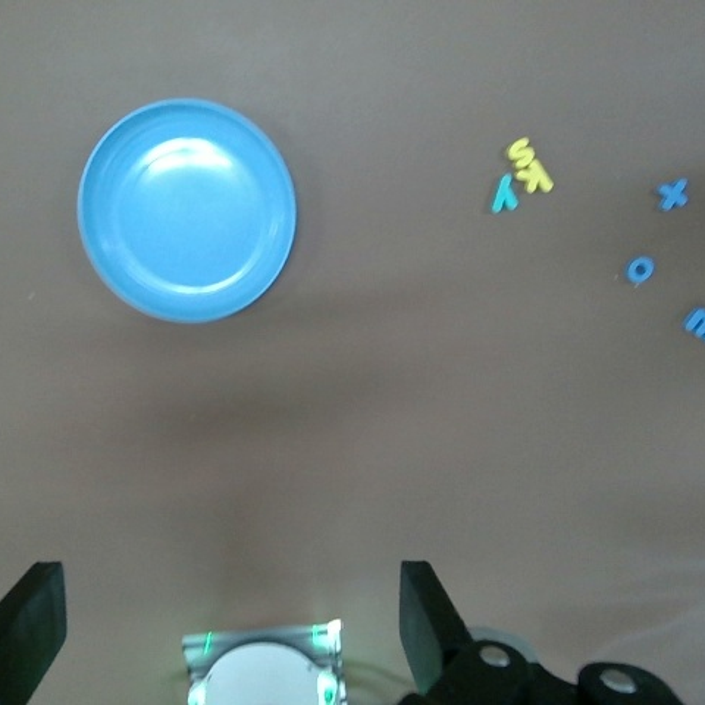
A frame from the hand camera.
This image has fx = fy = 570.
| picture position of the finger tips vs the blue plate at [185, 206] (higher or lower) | lower |
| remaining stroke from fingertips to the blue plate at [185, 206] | 38.5 centimeters |
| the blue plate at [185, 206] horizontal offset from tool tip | left: 7.0 centimeters |
